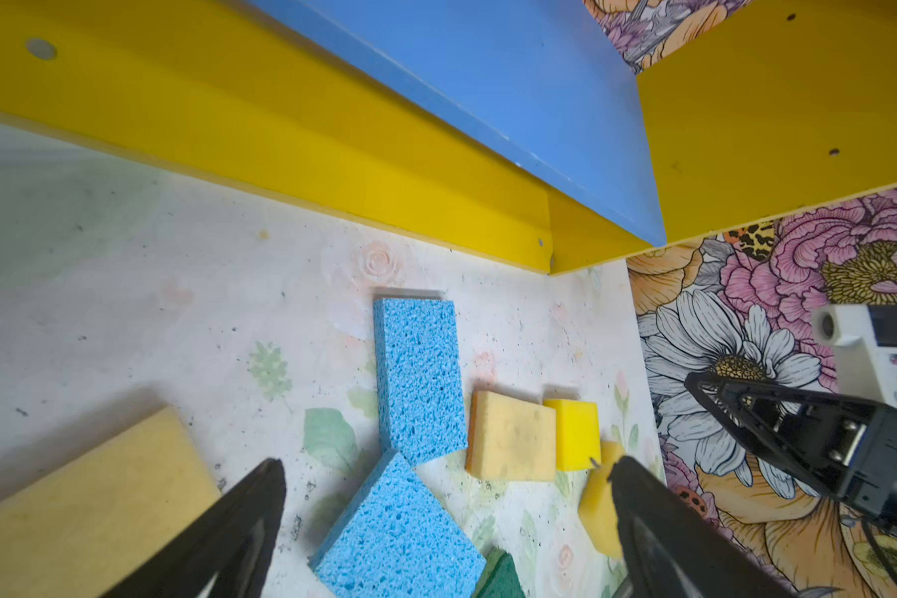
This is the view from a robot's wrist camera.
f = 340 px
(1) Is it the green sponge seen at x=507, y=578 or the light blue sponge seen at x=397, y=549 that is farther from the gripper's fingertips?
Solution: The green sponge
(2) For avoiding the small bright yellow sponge seen at x=576, y=414, which lateral direction is correct for the gripper?
Solution: Left
(3) Okay, so there's the small bright yellow sponge seen at x=576, y=414. Is the light blue sponge seen at x=397, y=549 closer to the camera than that, or farther?
Solution: Closer
(4) For reaching the small bright yellow sponge seen at x=576, y=414, does the green sponge seen at x=507, y=578 go up or down in the picture?
Solution: Up
